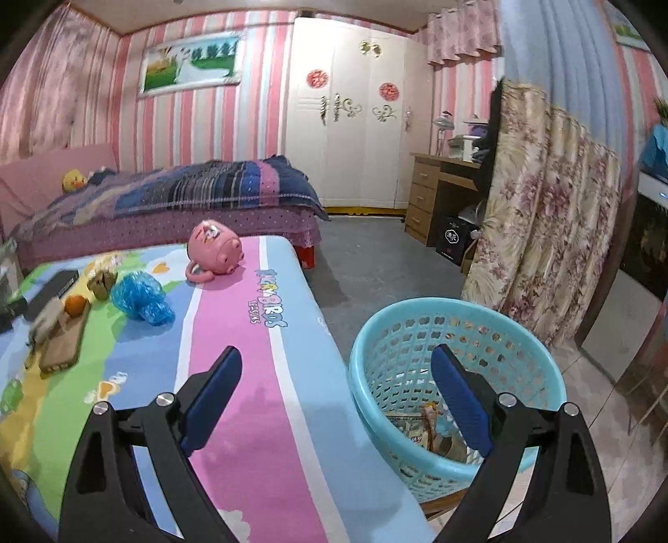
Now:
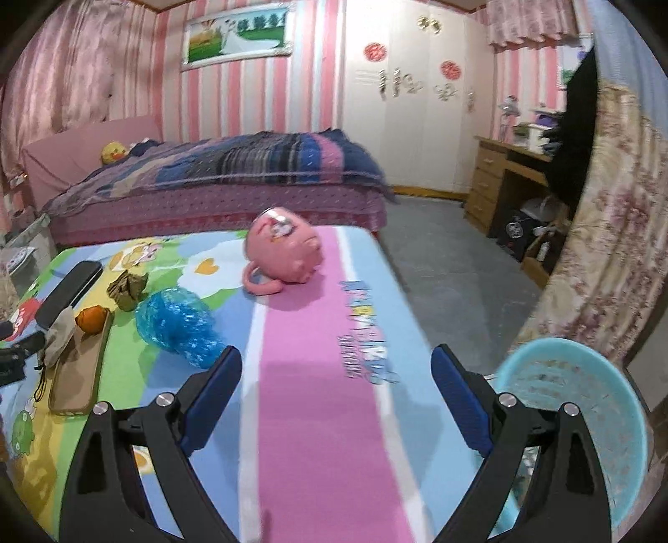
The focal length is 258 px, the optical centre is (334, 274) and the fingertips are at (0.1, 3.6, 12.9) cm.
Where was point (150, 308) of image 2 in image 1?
[122, 285]
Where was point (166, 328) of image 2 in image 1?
[133, 297]
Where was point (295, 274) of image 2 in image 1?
[222, 265]
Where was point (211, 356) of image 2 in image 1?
[161, 313]
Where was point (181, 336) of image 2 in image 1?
[142, 303]
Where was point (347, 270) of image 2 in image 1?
[262, 262]
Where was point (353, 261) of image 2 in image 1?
[267, 257]
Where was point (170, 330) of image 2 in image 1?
[135, 299]
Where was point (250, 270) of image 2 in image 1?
[191, 266]
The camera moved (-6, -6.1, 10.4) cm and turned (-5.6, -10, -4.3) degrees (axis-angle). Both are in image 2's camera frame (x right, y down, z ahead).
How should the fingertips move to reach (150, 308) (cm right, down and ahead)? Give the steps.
Match in image 1: (122, 285)
Lens distortion: too large to triangulate
Depth by eye ≈ 18.5 cm
Right of the camera ≈ -16.4 cm
Down from the camera ≈ 3.0 cm
From the fingertips = (right, down, depth) - fingertips = (-16.4, 3.0, 18.5) - (0.1, 3.6, 12.9) = (-16.5, -0.6, 5.6) cm
Between the fingers? no
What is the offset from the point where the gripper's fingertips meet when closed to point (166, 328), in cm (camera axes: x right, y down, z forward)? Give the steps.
Match in image 1: (133, 297)
Lens distortion: too large to triangulate
Depth by eye ≈ 18.1 cm
Right of the camera ≈ -14.3 cm
Down from the camera ≈ 4.6 cm
From the fingertips = (right, down, depth) - fingertips = (-14.3, 4.6, 18.1) - (0.1, 3.6, 12.9) = (-14.4, 1.0, 5.2) cm
Between the fingers? no
